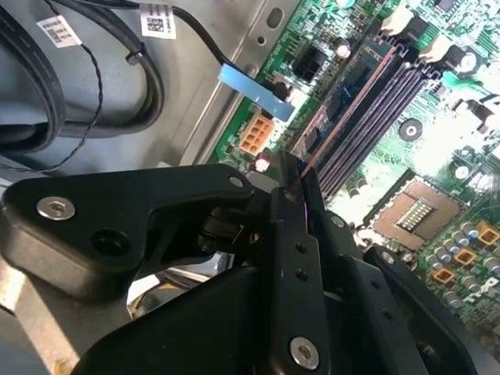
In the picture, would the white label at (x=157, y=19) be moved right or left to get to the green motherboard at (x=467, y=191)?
right
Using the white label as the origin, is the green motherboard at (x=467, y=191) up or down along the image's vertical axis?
down
